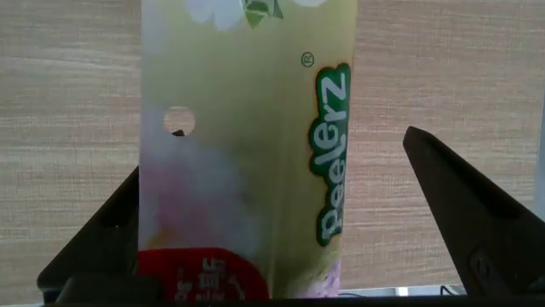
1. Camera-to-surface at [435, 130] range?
24.4 centimetres
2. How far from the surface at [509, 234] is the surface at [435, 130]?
19.3 centimetres
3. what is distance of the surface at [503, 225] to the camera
7.5 centimetres
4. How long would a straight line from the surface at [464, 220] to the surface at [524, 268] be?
2.1 centimetres
